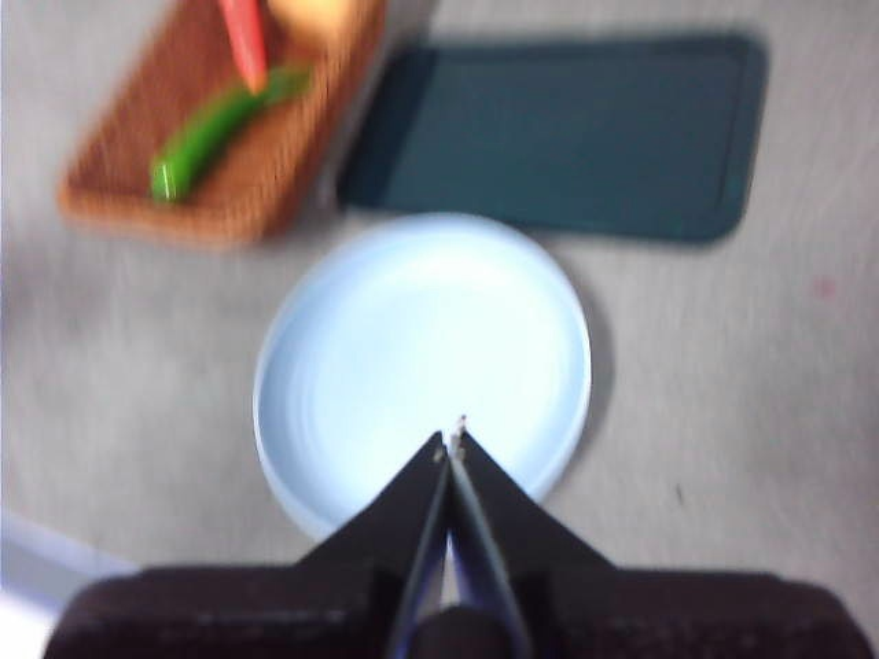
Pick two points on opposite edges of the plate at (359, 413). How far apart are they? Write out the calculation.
Real size ≈ 20.4 cm
Opposite edges: (253, 397), (588, 338)
Size in the image = sqrt((588 - 253)^2 + (397 - 338)^2) = 340 px
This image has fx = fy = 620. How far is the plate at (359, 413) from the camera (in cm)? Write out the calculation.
Distance from the camera = focal length * real size / size in the image = 620 * 20.4 / 340 = 37.2 cm
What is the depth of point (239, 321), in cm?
43.1
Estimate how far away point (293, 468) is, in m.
0.367
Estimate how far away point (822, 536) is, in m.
0.281
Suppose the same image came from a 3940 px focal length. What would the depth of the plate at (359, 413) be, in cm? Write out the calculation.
Distance from the camera = focal length * real size / size in the image = 3940 * 20.4 / 340 = 236.4 cm
